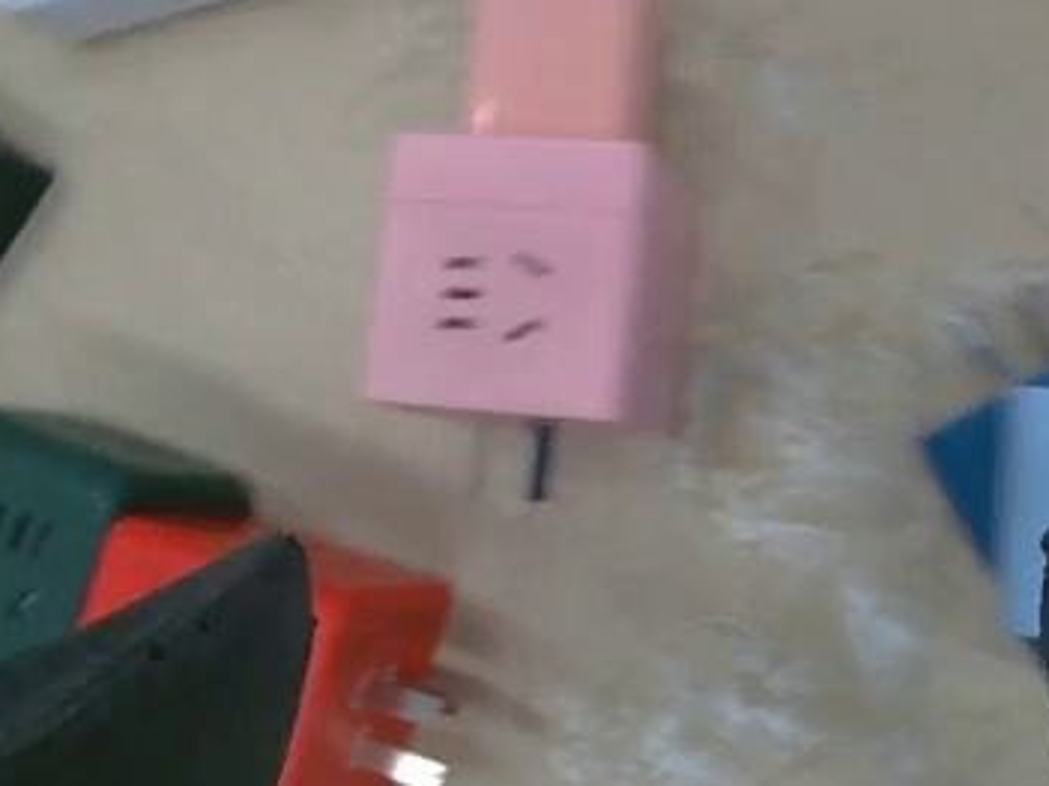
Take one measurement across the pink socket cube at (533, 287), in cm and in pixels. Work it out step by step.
Physical span ≈ 5.8 cm
Opposite edges: (521, 416), (547, 139)
Span in the image = sqrt((547 - 521)^2 + (416 - 139)^2) = 278 px
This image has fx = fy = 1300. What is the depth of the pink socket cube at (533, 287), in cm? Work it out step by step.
Distance = focal length * physical span / span in the image = 1300 * 5.8 / 278 = 27.1 cm
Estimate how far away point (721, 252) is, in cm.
32.3
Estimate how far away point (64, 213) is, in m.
0.360
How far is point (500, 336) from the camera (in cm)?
26.7
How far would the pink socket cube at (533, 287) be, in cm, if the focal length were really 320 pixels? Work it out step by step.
Distance = focal length * physical span / span in the image = 320 * 5.8 / 278 = 6.7 cm
